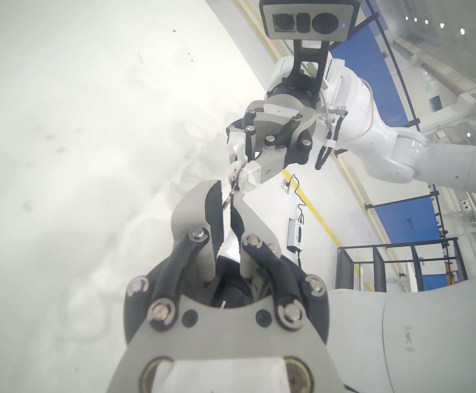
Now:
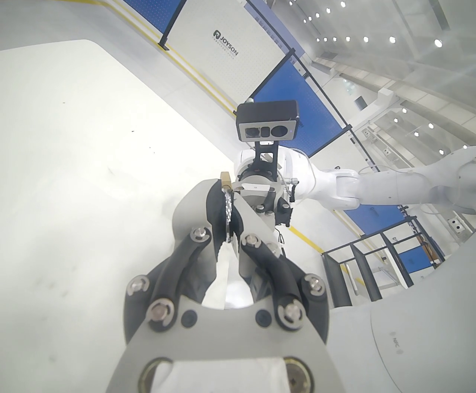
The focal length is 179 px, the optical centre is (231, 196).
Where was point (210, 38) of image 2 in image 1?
out of view
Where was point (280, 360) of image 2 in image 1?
on the gripper
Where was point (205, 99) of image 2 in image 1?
[262, 54]
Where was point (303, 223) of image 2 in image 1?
[329, 213]
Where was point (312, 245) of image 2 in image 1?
[331, 235]
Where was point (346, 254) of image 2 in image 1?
[364, 256]
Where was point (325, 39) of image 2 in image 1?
[415, 19]
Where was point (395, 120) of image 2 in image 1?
[468, 134]
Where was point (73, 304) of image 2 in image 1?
[71, 165]
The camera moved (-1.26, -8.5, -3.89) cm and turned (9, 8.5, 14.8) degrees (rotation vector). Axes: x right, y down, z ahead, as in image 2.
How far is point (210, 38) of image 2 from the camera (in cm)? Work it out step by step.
In image 1: out of view, so can't triangulate
Depth ≈ 234.4 cm
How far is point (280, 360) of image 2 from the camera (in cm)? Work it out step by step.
In image 1: it moves with the camera, so can't triangulate
Depth ≈ 5.2 cm
